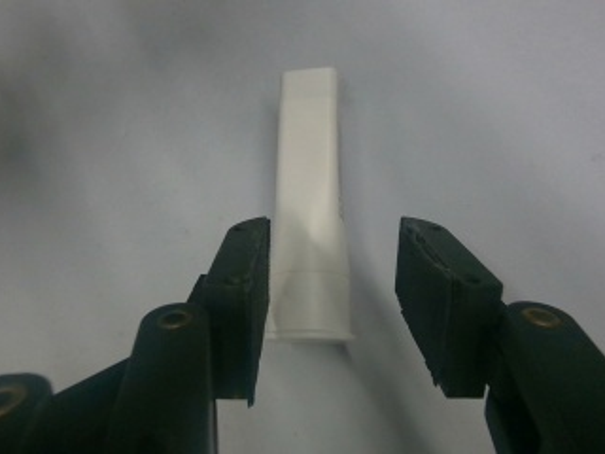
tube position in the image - (x=309, y=216)
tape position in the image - not in frame
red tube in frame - no
